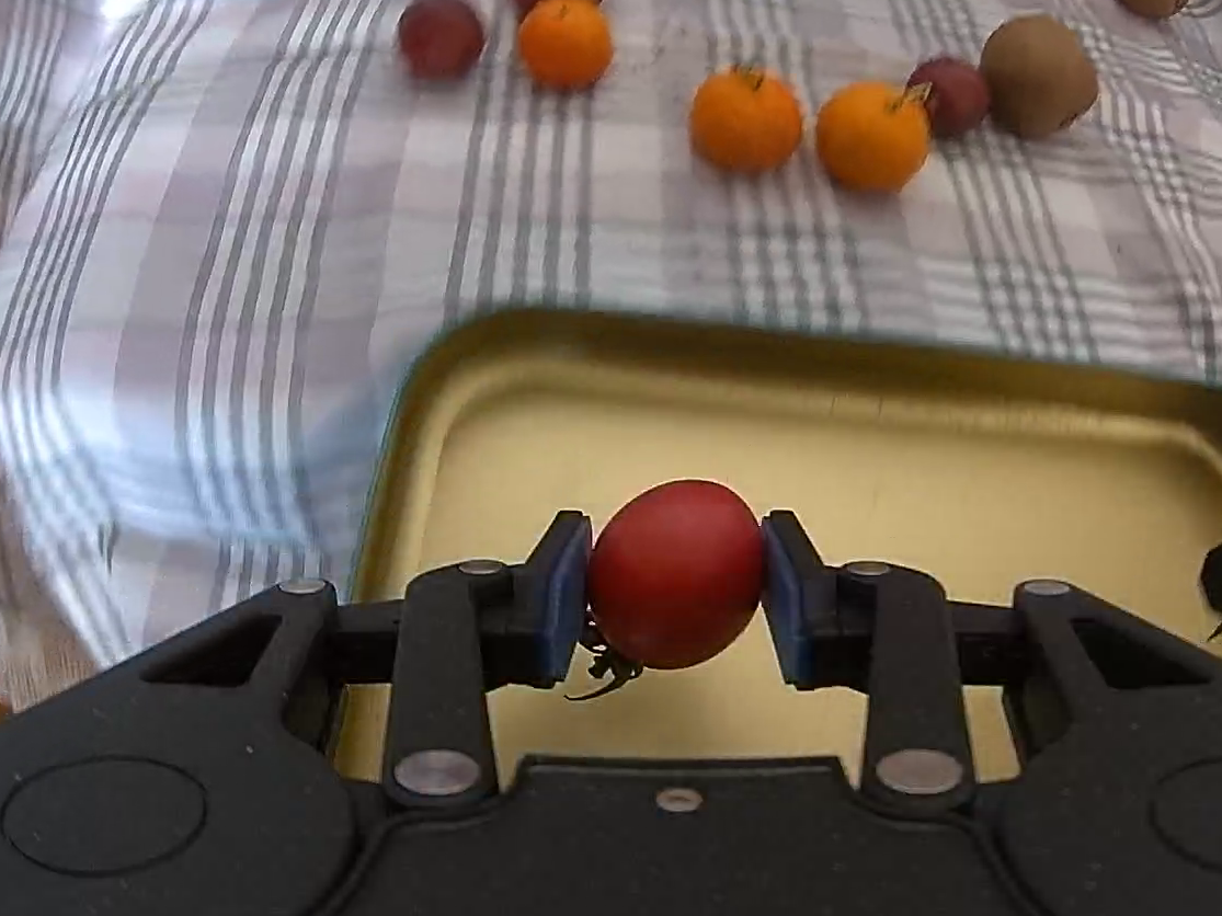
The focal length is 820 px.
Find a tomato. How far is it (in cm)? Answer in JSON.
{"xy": [676, 568], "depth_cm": 13.0}
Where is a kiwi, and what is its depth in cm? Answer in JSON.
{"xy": [1036, 68], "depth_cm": 32.0}
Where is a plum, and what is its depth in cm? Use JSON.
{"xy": [440, 34], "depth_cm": 30.1}
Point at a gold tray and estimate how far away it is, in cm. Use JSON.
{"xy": [981, 469], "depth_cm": 25.9}
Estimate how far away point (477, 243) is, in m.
0.28
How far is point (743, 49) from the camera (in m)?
0.35
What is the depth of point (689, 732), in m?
0.21
